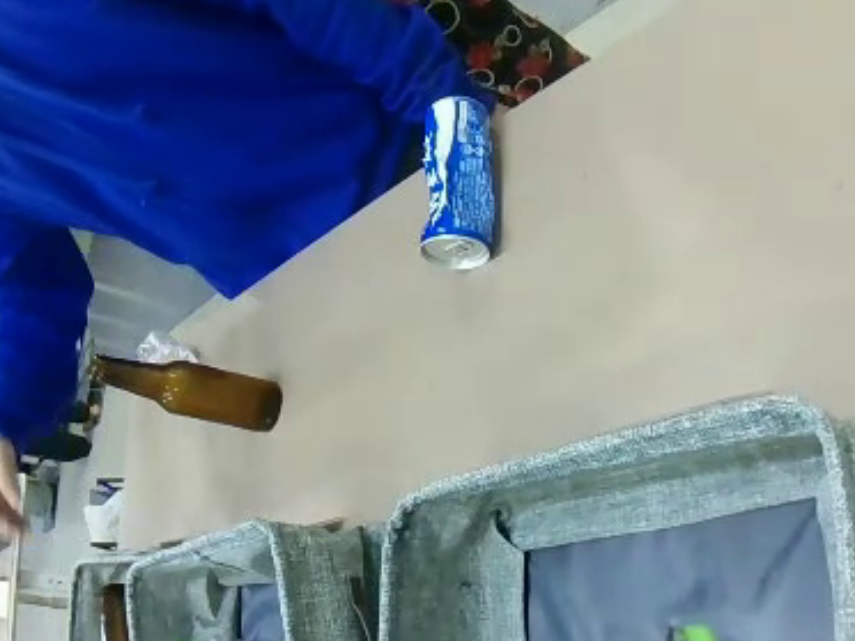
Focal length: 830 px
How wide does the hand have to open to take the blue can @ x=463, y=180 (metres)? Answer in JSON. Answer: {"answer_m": 0.051}
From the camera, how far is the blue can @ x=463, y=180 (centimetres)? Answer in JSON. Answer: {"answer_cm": 58.7}
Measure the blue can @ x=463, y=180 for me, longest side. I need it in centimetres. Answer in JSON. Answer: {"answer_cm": 13.4}
